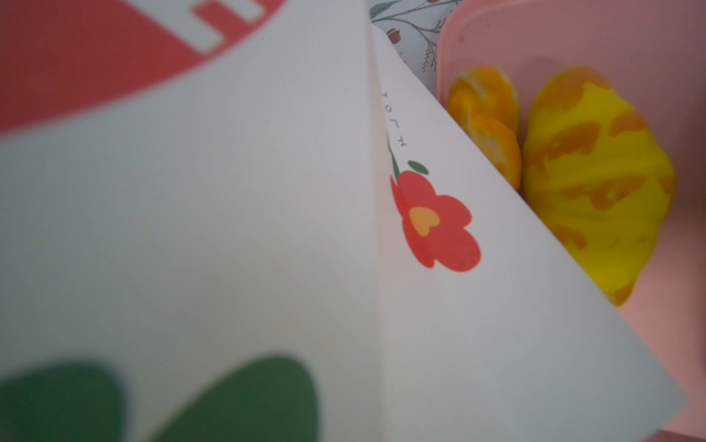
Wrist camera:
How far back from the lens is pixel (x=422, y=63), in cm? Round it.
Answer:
20
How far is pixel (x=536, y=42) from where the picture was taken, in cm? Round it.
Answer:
17
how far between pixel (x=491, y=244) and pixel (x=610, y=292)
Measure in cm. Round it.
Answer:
9
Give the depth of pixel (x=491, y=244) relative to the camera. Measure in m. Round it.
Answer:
0.09
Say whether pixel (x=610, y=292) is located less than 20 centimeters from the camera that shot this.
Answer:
Yes
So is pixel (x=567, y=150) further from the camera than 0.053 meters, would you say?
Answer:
Yes
